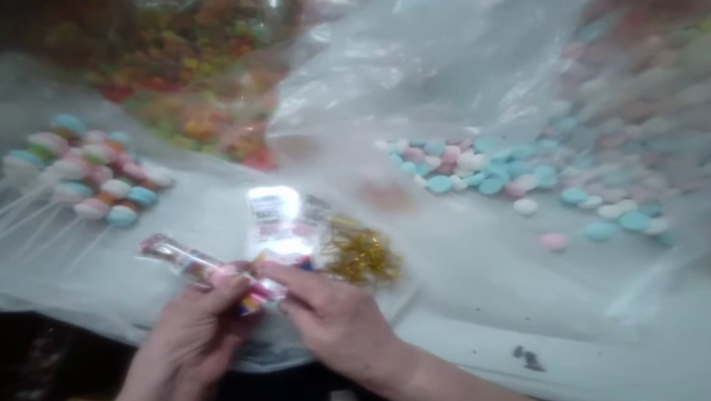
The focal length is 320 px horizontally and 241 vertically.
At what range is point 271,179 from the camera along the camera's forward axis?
1.247ft

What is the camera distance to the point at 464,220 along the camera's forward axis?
0.38 metres

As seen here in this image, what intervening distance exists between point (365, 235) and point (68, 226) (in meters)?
0.32

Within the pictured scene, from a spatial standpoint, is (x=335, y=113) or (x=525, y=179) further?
(x=525, y=179)

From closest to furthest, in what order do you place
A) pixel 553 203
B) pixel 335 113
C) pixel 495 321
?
pixel 335 113
pixel 495 321
pixel 553 203

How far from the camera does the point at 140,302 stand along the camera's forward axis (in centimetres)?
25.5

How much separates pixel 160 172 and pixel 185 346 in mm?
275

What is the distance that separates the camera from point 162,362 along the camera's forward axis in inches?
7.36

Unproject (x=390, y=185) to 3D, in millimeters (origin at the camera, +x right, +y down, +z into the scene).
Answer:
(40, -21, 391)

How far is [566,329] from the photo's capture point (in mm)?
332

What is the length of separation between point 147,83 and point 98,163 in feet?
0.72

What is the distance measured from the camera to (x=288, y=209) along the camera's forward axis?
0.36 m

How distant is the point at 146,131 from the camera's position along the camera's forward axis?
15.17 inches

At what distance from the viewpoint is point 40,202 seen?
0.956 ft

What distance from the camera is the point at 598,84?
41.8 centimetres

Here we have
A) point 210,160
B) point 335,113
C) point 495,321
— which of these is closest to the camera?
point 335,113

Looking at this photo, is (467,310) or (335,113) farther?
(467,310)

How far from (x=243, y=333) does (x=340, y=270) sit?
0.13 metres

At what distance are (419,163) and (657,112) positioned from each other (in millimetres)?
276

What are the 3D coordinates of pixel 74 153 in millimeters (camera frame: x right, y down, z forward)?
(-298, -66, 316)

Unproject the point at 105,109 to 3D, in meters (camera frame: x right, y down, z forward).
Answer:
(-0.320, -0.153, 0.394)

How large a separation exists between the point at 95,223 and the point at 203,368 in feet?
0.84
